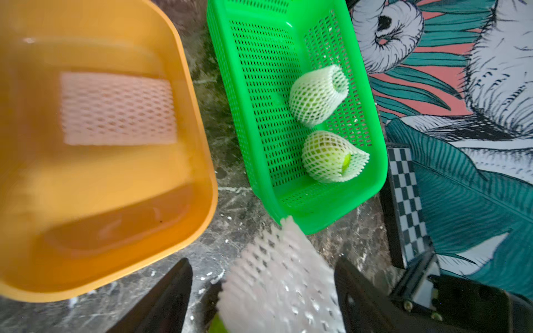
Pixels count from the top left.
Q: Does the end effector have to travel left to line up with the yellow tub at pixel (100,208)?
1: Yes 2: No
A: 1
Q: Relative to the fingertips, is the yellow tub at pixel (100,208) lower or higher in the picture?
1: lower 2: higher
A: 2
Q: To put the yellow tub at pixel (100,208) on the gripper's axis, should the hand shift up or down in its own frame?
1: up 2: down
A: 2
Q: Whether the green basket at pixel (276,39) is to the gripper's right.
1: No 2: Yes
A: 2
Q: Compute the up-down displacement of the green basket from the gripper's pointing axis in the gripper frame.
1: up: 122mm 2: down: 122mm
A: 1
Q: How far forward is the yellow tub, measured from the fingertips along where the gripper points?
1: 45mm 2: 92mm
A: 2
